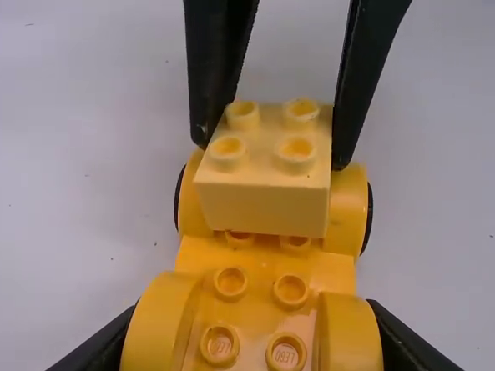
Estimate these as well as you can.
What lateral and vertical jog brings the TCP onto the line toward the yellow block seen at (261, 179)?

0.002 m right, then 0.044 m up

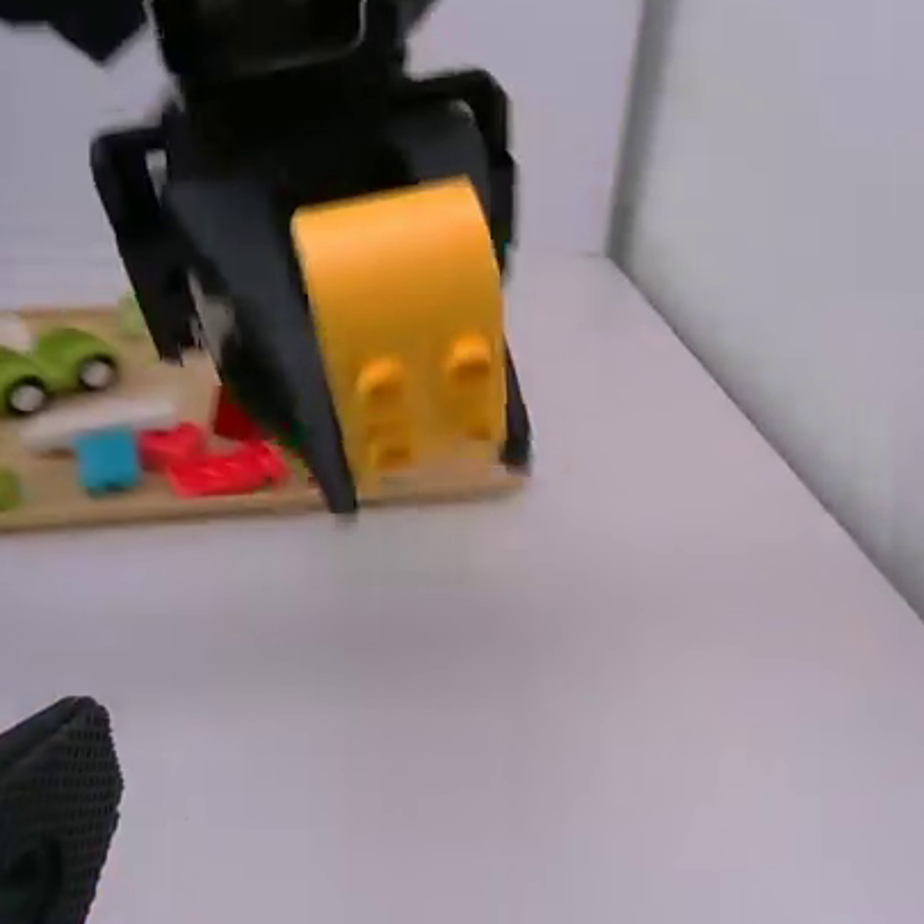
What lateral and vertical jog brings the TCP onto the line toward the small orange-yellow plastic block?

0.023 m left, then 0.026 m up

